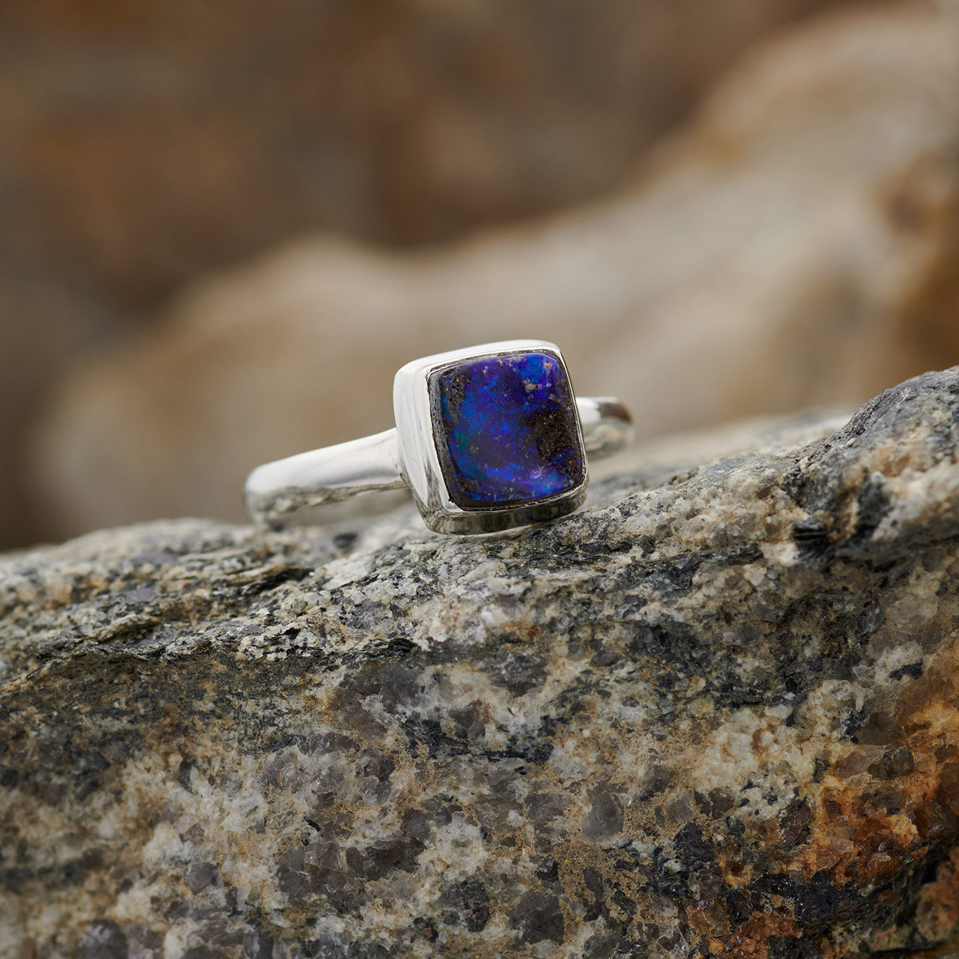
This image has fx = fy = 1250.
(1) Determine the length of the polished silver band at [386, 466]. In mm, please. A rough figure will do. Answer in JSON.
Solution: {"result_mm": 23}
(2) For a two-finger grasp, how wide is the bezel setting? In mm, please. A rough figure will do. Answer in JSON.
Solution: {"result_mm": 10}
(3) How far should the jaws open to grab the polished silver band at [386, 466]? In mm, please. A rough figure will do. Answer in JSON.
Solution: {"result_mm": 3}
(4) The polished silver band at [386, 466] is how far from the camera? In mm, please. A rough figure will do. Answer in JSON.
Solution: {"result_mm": 68}
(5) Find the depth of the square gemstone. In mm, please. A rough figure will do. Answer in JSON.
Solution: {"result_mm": 64}
